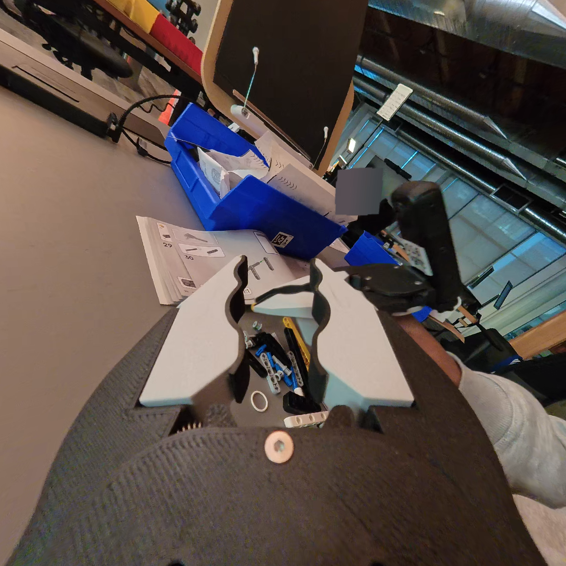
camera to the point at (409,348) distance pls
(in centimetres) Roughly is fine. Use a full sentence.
Seen from the camera, the point at (409,348) lies at a depth of 8 centimetres.
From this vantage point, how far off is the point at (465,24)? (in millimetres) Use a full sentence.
From the lens, the point at (465,24) is about 2360 millimetres away.
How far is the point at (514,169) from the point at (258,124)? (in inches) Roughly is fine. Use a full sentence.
In the real scene, the point at (514,169) and the point at (258,124) are separated by 226 inches, point to point.
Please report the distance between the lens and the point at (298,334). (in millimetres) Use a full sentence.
The depth of the point at (298,334) is 290 millimetres.
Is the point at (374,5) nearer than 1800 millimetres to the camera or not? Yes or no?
no
